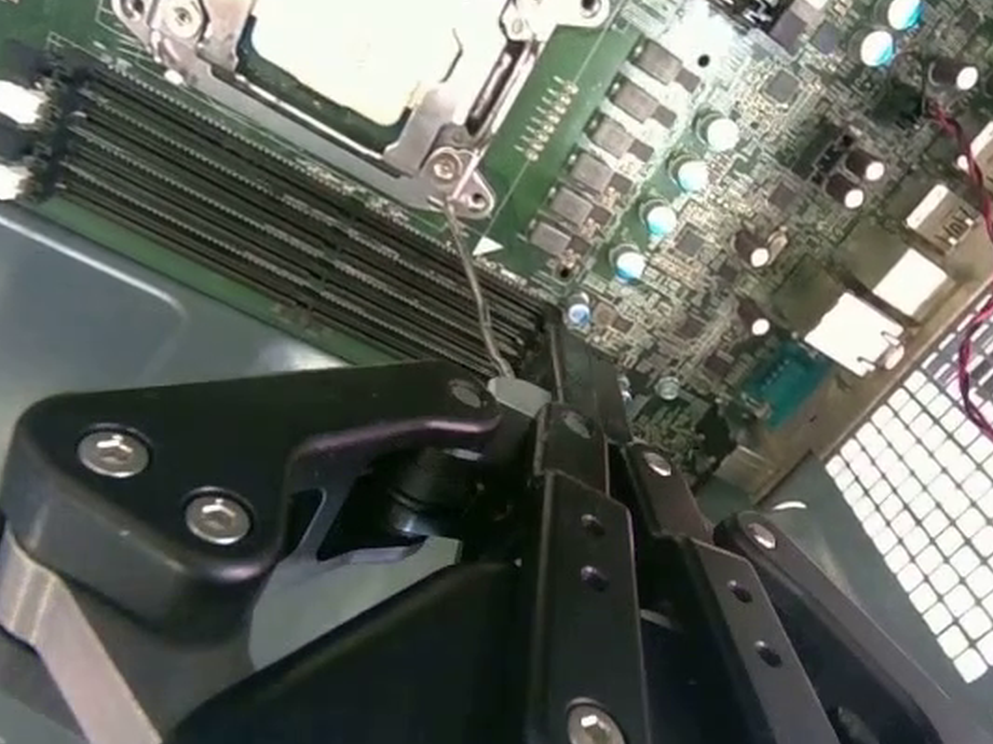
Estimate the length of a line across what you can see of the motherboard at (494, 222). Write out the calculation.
True span ≈ 25.1 cm
Endpoints: (56, 222), (975, 222)
Span in the image = 975 − 56 = 919 px
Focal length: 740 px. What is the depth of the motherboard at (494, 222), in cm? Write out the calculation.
Depth = focal length × true span ÷ span in the image = 740 × 25.1 ÷ 919 = 20.2 cm
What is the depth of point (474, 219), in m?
0.207
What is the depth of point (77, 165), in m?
0.192
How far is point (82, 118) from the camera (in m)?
0.185
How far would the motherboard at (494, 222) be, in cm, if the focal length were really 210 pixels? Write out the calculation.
Depth = focal length × true span ÷ span in the image = 210 × 25.1 ÷ 919 = 5.7 cm
